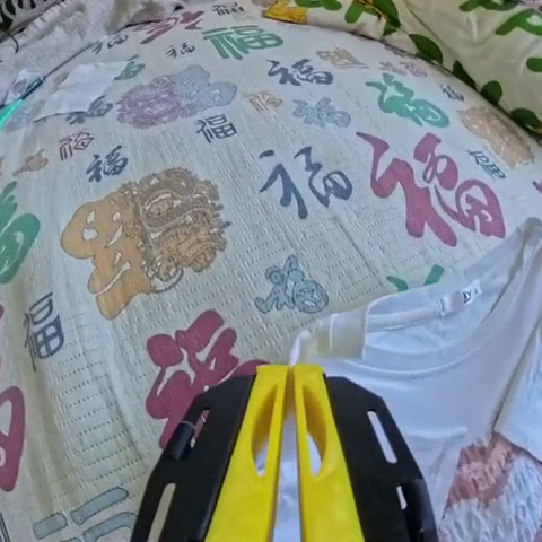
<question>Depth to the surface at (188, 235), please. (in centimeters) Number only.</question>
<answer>37.4</answer>
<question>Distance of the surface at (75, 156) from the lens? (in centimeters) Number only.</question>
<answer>44.6</answer>
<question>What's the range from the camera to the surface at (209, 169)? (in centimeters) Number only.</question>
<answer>42.8</answer>
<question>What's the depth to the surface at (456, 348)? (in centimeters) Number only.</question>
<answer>32.9</answer>
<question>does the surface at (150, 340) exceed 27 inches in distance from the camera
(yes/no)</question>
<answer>no</answer>
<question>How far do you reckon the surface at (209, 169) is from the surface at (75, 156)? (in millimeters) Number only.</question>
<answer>229</answer>
